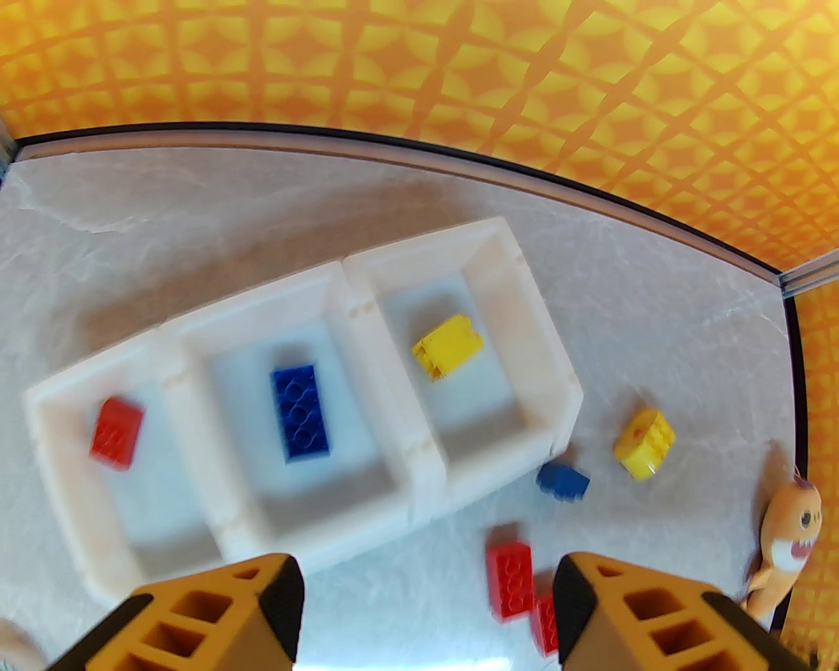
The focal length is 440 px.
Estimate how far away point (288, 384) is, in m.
0.295
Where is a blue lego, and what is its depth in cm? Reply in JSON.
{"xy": [295, 388], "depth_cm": 29.7}
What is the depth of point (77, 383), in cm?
20.9
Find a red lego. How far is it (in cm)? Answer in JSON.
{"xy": [118, 424], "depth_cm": 25.8}
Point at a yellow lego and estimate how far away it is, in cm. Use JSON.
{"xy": [453, 343], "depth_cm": 31.7}
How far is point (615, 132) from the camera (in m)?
0.353
